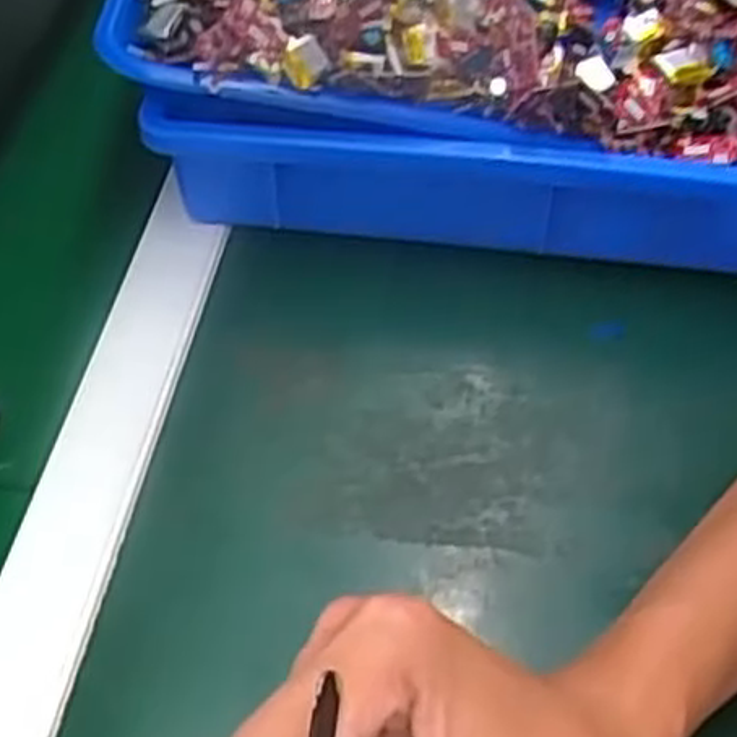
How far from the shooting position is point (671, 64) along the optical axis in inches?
21.33

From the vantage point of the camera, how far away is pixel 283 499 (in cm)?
45.6

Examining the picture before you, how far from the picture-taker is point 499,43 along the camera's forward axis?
1.714 feet

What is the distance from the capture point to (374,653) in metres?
0.28

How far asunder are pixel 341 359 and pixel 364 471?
0.06 m

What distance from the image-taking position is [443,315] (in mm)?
531

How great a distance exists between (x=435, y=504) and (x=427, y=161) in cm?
15.5

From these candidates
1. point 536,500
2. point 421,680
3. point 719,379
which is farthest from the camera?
point 719,379

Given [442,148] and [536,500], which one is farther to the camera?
[442,148]

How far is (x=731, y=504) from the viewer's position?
0.40m

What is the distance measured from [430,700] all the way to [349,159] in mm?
288

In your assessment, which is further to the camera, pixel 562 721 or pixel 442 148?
pixel 442 148

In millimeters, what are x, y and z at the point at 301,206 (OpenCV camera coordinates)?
(-31, -74, 540)

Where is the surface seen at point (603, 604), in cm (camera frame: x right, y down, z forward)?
(8.5, 8.6, 42.3)

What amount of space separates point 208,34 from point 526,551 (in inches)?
9.84

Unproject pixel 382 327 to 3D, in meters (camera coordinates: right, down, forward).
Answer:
(0.006, -0.018, 0.525)

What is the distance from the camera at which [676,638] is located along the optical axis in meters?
0.34

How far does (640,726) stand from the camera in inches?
12.52

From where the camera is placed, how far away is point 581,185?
50.6 cm

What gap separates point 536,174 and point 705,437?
133mm

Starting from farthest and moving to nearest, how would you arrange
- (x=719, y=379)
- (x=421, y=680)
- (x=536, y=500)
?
(x=719, y=379), (x=536, y=500), (x=421, y=680)

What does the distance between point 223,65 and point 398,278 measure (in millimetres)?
124
